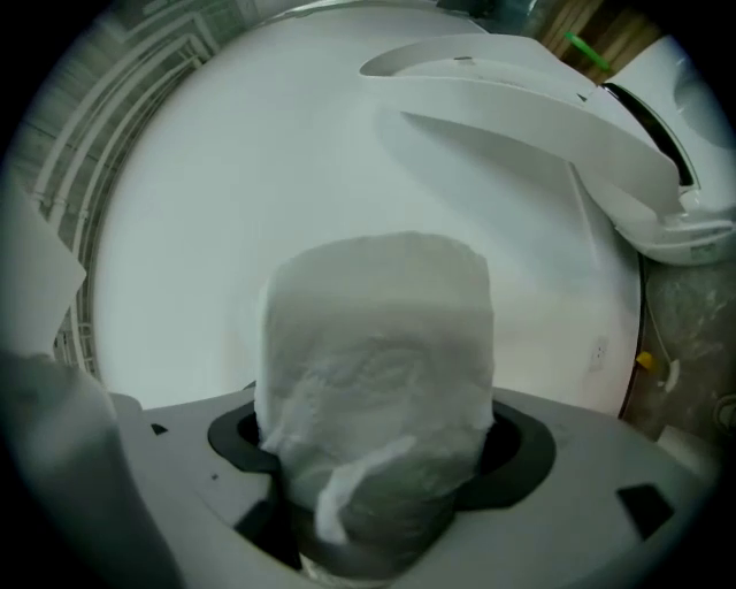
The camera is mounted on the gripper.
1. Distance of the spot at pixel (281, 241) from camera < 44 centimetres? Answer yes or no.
Yes
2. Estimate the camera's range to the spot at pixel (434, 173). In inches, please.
Roughly 9.0 inches from the viewpoint.
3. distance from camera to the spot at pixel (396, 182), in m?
0.230 metres.
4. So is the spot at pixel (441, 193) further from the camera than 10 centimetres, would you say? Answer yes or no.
Yes
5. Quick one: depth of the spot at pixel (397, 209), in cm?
It's about 22.9 centimetres away.
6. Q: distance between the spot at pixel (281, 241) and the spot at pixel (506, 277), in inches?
It's about 13.3 inches.
